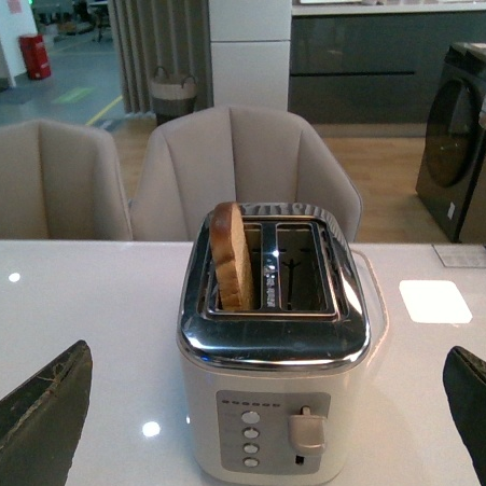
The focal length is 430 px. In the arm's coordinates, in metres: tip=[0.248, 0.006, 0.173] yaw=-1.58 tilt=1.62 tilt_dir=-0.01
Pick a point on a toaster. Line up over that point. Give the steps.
Toaster: at (275, 377)
Where the gripper would land: below the image
Offset right in the image ≈ 0.018 m
Offset up in the image ≈ 0.155 m
Image right, in the arm's axes = (cos(yaw), sin(yaw)) = (cos(-1.58), sin(-1.58)) = (-0.009, -1.000)
Image up, in the arm's axes = (-sin(yaw), cos(yaw)) = (1.000, -0.009)
Move = offset right × image right + offset up × image up = 0.018 × (-0.009, -1.000) + 0.155 × (1.000, -0.009) = (0.155, -0.019) m
Goal = tip + move = (0.248, 0.006) + (0.155, -0.019) = (0.403, -0.013) m
Length of the move = √(0.155² + (-0.019)²) = 0.156 m
Lined up already (within 0.02 m)? 0.156 ≥ 0.02, so no
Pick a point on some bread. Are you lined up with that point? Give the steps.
Bread: at (232, 258)
Where the gripper would land: below the image
Offset right in the image ≈ -0.011 m
Offset up in the image ≈ 0.243 m
Image right, in the arm's axes = (cos(yaw), sin(yaw)) = (cos(-1.58), sin(-1.58)) = (-0.009, -1.000)
Image up, in the arm's axes = (-sin(yaw), cos(yaw)) = (1.000, -0.009)
Move = offset right × image right + offset up × image up = -0.011 × (-0.009, -1.000) + 0.243 × (1.000, -0.009) = (0.243, 0.009) m
Goal = tip + move = (0.248, 0.006) + (0.243, 0.009) = (0.491, 0.015) m
Length of the move = √(0.243² + 0.009²) = 0.243 m
Lined up (within 0.02 m)? 0.243 ≥ 0.02, so no
